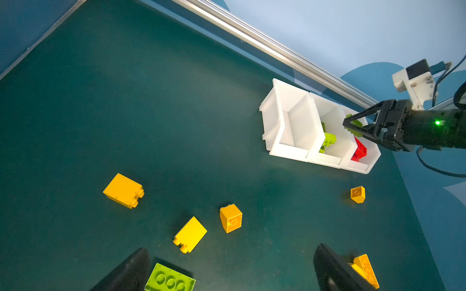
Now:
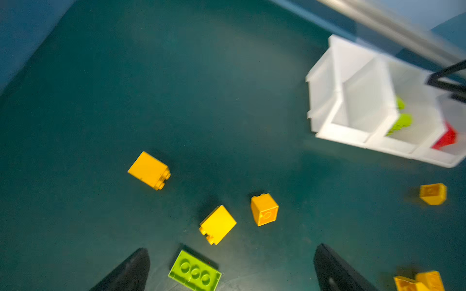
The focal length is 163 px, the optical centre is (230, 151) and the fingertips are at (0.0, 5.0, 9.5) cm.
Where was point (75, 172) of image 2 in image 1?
[45, 197]
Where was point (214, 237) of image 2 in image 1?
[188, 245]
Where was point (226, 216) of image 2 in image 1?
[198, 225]
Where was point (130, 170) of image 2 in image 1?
[105, 191]
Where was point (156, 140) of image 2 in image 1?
[130, 162]
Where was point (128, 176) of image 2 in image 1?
[103, 196]
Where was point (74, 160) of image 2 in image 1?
[43, 185]
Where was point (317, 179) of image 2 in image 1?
[273, 189]
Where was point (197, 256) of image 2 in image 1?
[172, 267]
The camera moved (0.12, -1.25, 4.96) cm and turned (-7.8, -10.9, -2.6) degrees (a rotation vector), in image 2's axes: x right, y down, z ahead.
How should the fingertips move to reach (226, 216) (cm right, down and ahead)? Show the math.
In image 1: (198, 225)
Lens distortion: small, but non-square pixels can throw off triangulation
Depth by eye ≈ 22.4 cm
Right of the camera ≈ -0.6 cm
Down from the camera ≈ 8.3 cm
From the fingertips = (right, down, depth) - fingertips = (-0.6, 8.3, 22.4) - (0.0, 5.0, 9.5) = (-0.6, 3.3, 12.9) cm
Would the fingertips close on that exact spot? no
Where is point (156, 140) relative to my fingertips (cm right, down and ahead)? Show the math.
In image 1: (130, 162)
Lens distortion: small
Without the rotation = (130, 162) rotated by (7.8, 10.9, 2.6) degrees = (169, 136)
Disparity in x = 169 - 156 = 13 px
Pixels from centre = 169 - 230 = -61 px
Depth = (focal length × move right - pixels from centre × move ahead) / disparity = (163 × 0.12 - (-61) × 4.96) / 13 = (19.56 - (-302.56)) / 13 = 322.12 / 13 = 24.8 cm
Right of the camera ≈ -11.3 cm
Down from the camera ≈ -1.5 cm
From the fingertips = (right, down, depth) - fingertips = (-11.3, -1.5, 24.8) - (0.0, 5.0, 9.5) = (-11.3, -6.5, 15.3) cm
Would the fingertips close on that exact spot? no
